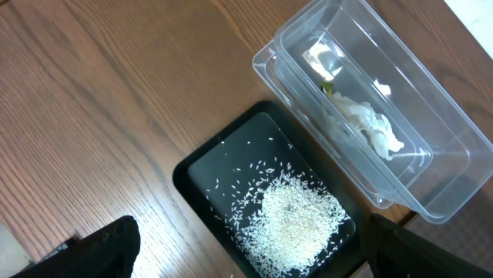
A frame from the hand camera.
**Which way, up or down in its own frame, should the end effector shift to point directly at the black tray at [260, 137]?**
Down

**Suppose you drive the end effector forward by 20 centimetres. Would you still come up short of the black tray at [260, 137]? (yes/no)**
Yes

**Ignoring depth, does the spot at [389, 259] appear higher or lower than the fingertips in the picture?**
Lower

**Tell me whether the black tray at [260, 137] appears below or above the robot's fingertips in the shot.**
Above

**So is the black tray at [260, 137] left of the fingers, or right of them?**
Right

